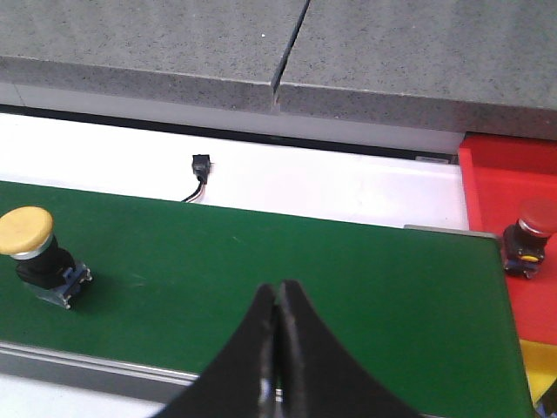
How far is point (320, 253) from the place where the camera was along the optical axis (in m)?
0.352

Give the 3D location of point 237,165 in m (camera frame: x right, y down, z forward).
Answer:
(-0.048, -0.042, 0.527)

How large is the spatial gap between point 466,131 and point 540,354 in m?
0.244

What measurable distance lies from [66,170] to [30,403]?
276 millimetres

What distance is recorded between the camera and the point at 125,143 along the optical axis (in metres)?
0.558

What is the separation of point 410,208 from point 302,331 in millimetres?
413

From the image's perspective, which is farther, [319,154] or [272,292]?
[319,154]

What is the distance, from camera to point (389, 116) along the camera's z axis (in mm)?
484

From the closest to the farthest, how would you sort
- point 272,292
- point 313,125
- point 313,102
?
1. point 272,292
2. point 313,102
3. point 313,125

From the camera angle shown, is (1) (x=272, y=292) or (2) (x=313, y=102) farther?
(2) (x=313, y=102)

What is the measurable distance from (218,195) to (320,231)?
16.5 cm

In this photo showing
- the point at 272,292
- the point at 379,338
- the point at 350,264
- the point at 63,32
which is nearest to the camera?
the point at 272,292

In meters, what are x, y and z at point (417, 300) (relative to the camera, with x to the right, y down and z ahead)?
(0.106, 0.076, 0.323)

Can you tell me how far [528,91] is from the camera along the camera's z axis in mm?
459

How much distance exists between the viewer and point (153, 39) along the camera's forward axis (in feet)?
1.803

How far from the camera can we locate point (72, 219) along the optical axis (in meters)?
0.381

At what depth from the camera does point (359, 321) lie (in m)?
0.311

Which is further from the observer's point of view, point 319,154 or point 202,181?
point 319,154

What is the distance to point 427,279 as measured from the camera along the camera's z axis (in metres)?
0.334

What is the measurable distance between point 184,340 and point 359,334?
124 millimetres

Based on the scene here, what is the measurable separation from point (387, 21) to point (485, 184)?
0.826 ft

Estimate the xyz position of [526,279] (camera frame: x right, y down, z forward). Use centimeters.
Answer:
(23.6, 7.6, 40.6)

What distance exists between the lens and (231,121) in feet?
1.797
